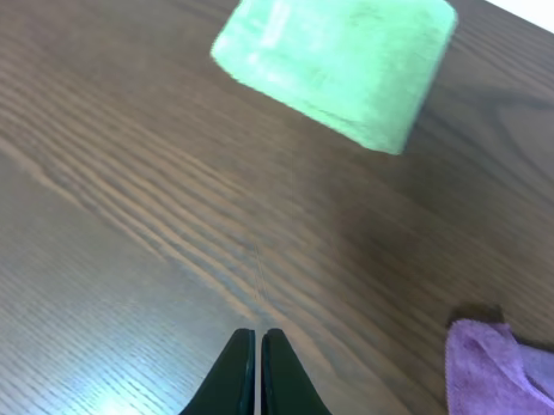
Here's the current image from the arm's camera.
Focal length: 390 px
[request] Depth of point (411, 336) from the viewer?
[reply] 0.276 m
[request] Does point (506, 274) or point (545, 37) sit farther from the camera?
[reply] point (545, 37)
[request] Has point (273, 282) got more than 0.1 m of space between it and the camera? Write 1 for yes and 0 for no.
[reply] 1
[request] How far are point (411, 336) and point (193, 237) from each other?
[reply] 0.170 m
[request] Where along the depth axis is point (171, 293), counting from the camera?
[reply] 0.273 m
[request] Please tell me the depth of point (73, 269) as seen from the camera.
[reply] 0.273 m
